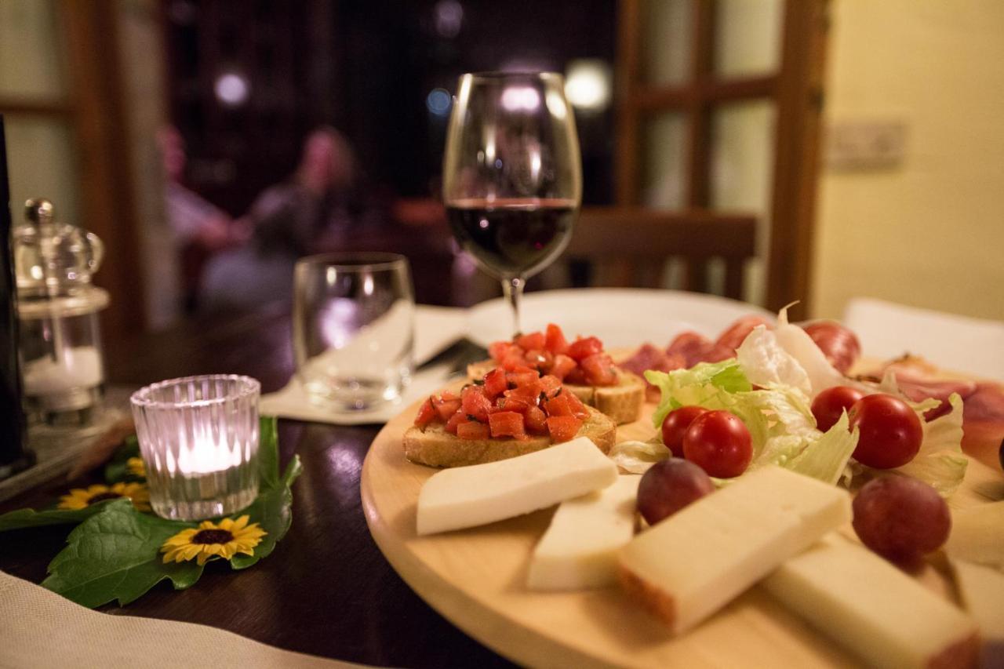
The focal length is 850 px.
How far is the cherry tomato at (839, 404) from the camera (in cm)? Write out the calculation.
Endpoints: (818, 429), (861, 391)
True span ≈ 2.6 cm
Span in the image = √((861 − 818)² + (429 − 391)²) = 57 px
Depth = focal length × true span / span in the image = 850 × 2.6 / 57 = 38.8 cm
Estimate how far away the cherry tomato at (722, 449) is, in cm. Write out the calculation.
Endpoints: (682, 443), (752, 443)
True span ≈ 2.8 cm
Span in the image = 752 − 682 = 70 px
Depth = focal length × true span / span in the image = 850 × 2.8 / 70 = 34.0 cm
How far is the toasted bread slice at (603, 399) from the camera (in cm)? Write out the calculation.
Endpoints: (469, 365), (640, 416)
True span ≈ 8.8 cm
Span in the image = √((640 − 469)² + (416 − 365)²) = 178 px
Depth = focal length × true span / span in the image = 850 × 8.8 / 178 = 42.0 cm
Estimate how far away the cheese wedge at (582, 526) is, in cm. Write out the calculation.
Endpoints: (621, 475), (559, 591)
True span ≈ 4.1 cm
Span in the image = √((621 − 559)² + (591 − 475)²) = 132 px
Depth = focal length × true span / span in the image = 850 × 4.1 / 132 = 26.4 cm
